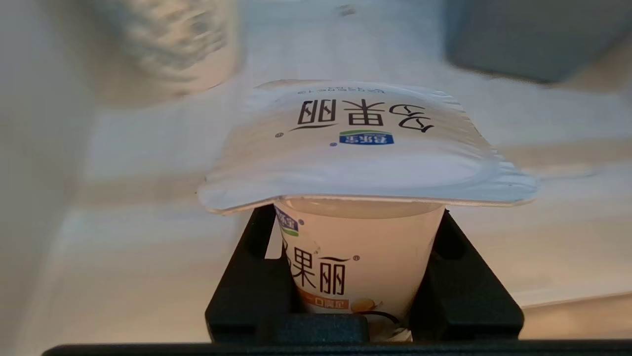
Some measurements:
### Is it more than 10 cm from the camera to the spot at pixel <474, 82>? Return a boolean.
true

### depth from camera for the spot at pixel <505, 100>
23.4 cm

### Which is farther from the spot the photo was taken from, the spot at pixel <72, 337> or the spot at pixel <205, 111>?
the spot at pixel <205, 111>

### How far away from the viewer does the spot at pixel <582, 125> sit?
22.3 cm

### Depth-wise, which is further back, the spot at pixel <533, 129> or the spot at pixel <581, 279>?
the spot at pixel <533, 129>

